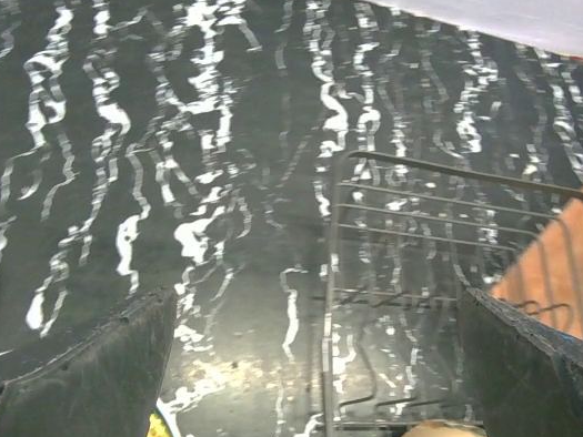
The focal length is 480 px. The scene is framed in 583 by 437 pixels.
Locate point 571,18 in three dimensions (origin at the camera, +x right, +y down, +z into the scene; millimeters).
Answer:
(385, -276, 644)

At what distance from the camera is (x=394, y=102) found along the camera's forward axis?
0.55 m

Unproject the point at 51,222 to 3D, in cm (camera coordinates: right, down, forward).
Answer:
(-19.2, 0.4, 39.9)

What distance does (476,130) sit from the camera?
569mm

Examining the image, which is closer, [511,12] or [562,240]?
[562,240]

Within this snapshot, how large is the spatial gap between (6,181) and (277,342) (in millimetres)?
257

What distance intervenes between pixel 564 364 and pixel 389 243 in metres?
0.39

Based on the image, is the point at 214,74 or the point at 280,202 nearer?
the point at 280,202

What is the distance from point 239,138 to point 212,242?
11.4 centimetres

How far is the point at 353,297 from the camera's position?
437 millimetres

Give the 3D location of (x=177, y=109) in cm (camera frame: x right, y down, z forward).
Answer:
(-10.8, -10.4, 47.3)

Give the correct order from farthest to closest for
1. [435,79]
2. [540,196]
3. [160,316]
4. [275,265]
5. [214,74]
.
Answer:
[435,79]
[540,196]
[214,74]
[275,265]
[160,316]

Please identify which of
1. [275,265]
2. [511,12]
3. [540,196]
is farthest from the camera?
[511,12]

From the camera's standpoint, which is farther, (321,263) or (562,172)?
(562,172)

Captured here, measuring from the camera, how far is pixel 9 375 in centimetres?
8.1

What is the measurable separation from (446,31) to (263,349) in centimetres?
48.3

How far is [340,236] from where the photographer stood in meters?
0.46

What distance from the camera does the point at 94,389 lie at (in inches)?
3.88

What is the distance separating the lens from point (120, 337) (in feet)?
0.36

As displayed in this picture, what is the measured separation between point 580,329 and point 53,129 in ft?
1.78

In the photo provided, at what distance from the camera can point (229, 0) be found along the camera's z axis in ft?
1.81

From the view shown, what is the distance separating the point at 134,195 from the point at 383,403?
280mm

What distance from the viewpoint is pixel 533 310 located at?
46.8cm
